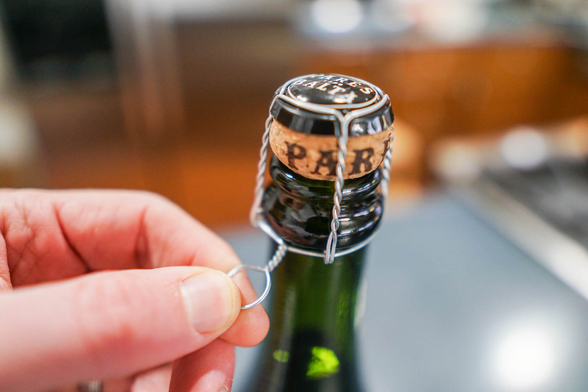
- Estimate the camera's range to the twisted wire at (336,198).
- 13.6 cm.
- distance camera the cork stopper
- 13.4 cm.
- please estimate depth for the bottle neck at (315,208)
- 14.6 cm.
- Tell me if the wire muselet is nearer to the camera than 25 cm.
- Yes.
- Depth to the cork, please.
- 13.6 cm.
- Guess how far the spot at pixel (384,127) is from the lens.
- 14.0 cm.
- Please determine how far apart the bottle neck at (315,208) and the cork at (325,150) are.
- 1.8 cm.
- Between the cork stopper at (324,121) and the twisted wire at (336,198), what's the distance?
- 1.9 cm.
